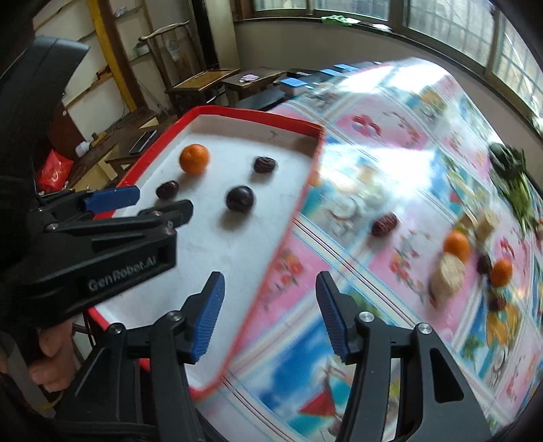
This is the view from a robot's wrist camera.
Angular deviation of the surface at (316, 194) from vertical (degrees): 90°
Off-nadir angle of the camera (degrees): 32°
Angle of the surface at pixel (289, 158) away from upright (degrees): 88°
